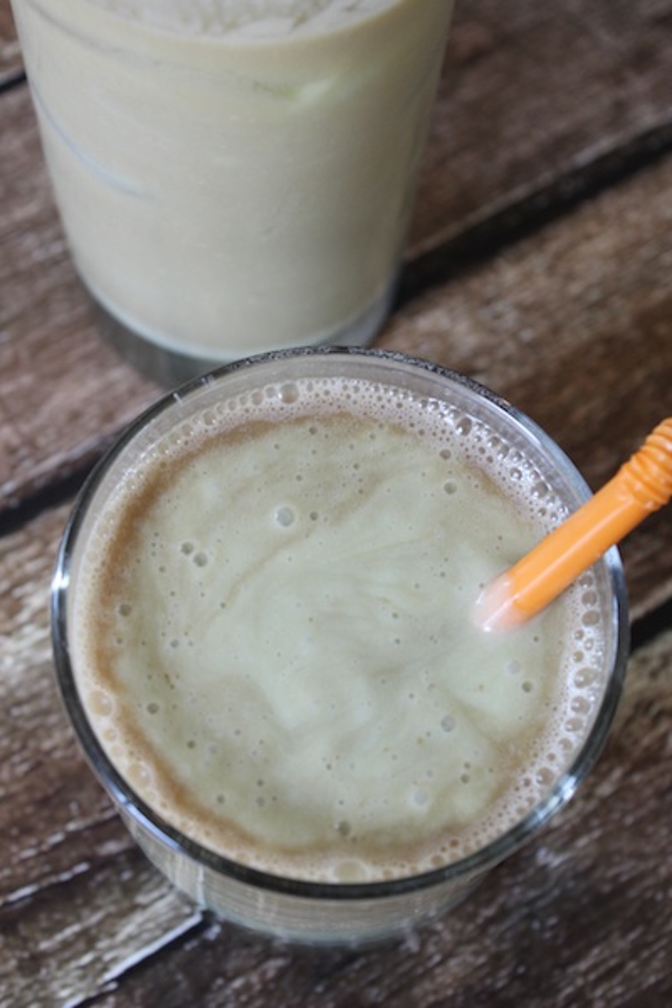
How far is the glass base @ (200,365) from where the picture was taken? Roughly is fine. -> Roughly 39 cm from the viewpoint.
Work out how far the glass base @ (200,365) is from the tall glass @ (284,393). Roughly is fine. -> It comes to 5 cm.
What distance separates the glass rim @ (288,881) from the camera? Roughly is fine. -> Close to 30 cm.
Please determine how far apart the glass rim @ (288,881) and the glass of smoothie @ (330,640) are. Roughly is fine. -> Around 4 cm, point to point.
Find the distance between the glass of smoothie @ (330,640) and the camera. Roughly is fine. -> It's about 33 cm away.
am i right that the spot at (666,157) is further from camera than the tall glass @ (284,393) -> Yep
